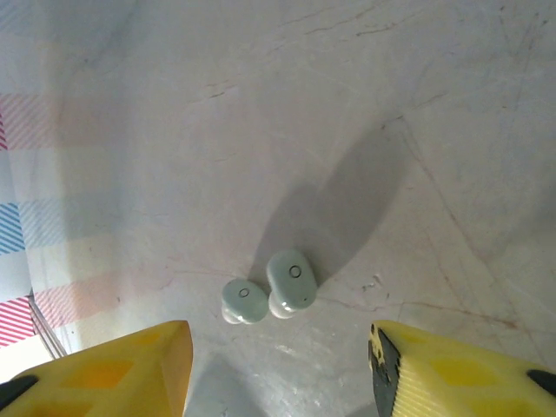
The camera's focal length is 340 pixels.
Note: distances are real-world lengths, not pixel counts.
the point at (301, 307) to the point at (217, 150) dist = 3.0 in.
relative depth the point at (239, 404) wrt the point at (341, 360) = 2.1 in.
the point at (217, 150) vs the point at (301, 307) closest = The point at (301, 307).
depth reading for the point at (271, 80) = 4.8 in.
the point at (38, 285) depth (from camera) = 20.2 in.
estimated depth of the point at (354, 230) = 4.3 in.
